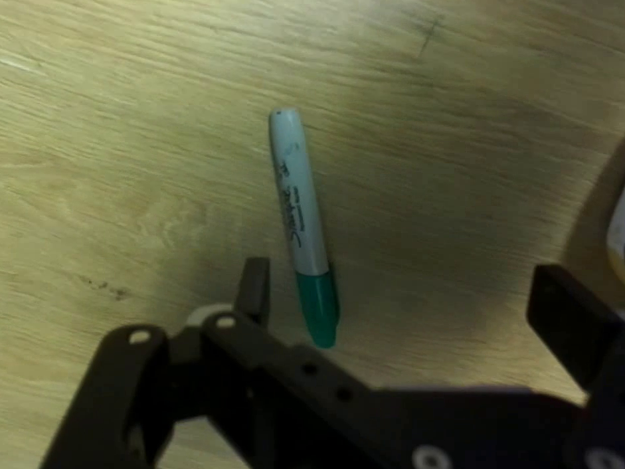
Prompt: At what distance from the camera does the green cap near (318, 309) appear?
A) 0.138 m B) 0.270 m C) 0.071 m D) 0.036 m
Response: B) 0.270 m

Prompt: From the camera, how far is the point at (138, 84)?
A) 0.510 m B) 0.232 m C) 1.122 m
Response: B) 0.232 m

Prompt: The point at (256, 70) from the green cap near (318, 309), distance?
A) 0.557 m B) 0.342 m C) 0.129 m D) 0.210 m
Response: C) 0.129 m

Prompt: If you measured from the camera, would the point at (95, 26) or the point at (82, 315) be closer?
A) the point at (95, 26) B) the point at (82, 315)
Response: A) the point at (95, 26)

